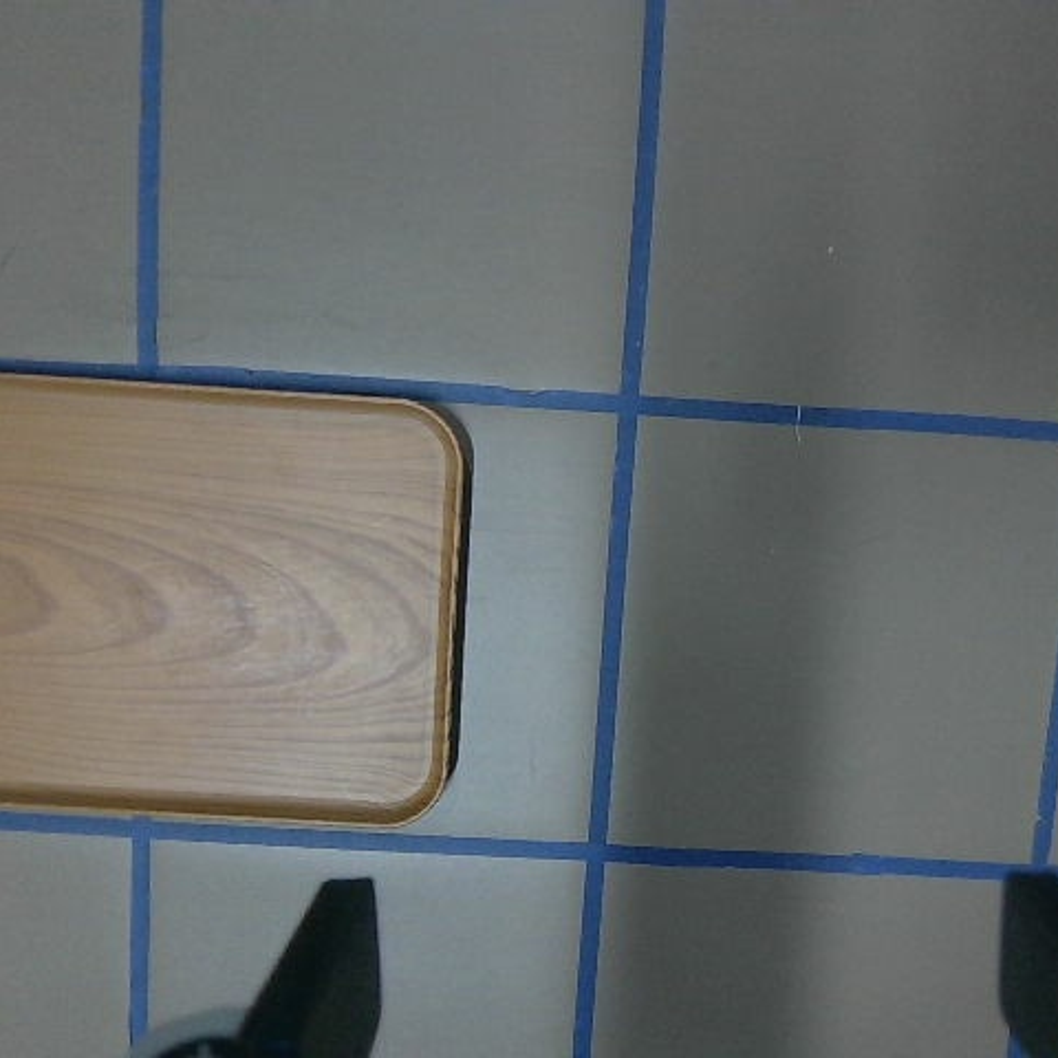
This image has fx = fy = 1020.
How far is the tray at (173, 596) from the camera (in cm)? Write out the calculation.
Physical span ≈ 22.2 cm
Edge pixels: (160, 811), (181, 386)
Span in the image = √((181 - 160)² + (811 - 386)²) = 426 px
Depth = focal length × physical span / span in the image = 1020 × 22.2 / 426 = 53.2 cm
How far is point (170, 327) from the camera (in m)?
0.51
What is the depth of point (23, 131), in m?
0.49
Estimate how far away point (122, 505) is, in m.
0.52
